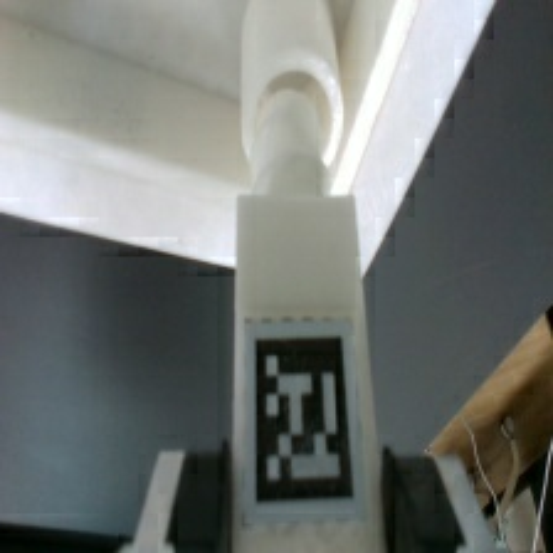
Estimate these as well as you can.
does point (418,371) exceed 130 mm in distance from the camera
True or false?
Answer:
True.
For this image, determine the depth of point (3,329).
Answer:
211 mm.
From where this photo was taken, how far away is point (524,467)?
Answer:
2020 mm.
